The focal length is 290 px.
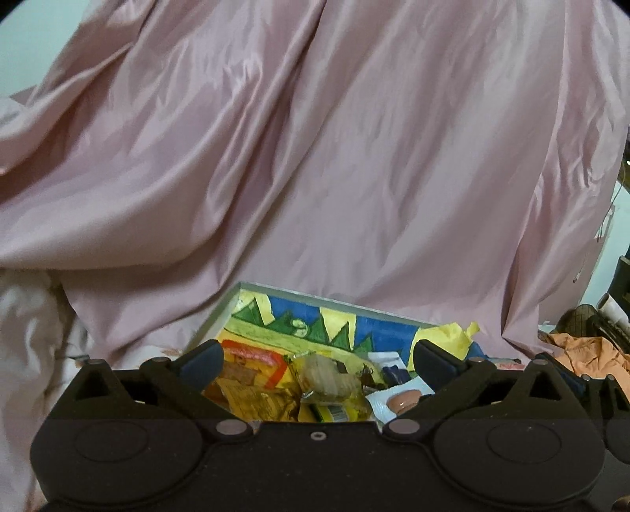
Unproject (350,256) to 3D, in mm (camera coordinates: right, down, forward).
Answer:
(50, -23, 456)

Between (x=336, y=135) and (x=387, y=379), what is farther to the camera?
(x=336, y=135)

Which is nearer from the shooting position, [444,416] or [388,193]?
[444,416]

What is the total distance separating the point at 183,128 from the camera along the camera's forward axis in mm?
259

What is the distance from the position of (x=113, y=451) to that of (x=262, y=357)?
0.887 ft

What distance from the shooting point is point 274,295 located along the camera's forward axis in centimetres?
41.2

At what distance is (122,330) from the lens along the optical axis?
0.26 m

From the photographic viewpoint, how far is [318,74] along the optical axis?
26.8 cm

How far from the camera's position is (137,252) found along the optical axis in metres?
0.23

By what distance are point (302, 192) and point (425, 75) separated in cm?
27.6

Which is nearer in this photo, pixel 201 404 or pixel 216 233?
pixel 201 404

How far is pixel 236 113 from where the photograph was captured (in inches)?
10.58

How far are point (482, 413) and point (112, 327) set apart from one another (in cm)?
32.7

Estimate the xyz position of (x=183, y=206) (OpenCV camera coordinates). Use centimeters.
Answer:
(-12.6, -6.0, 25.1)

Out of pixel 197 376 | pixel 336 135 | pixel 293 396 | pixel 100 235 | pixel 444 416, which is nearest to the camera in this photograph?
pixel 444 416

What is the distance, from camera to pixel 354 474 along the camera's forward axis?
0.150ft

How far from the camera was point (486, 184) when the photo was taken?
40.2cm

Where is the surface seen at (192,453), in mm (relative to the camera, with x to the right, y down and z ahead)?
(-26, 37, 47)

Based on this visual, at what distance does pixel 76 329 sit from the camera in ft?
0.82

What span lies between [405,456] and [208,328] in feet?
0.97

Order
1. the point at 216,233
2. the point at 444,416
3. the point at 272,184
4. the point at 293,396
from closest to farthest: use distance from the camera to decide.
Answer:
the point at 444,416, the point at 293,396, the point at 272,184, the point at 216,233

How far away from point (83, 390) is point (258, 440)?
0.06m

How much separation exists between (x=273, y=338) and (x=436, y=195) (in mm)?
311
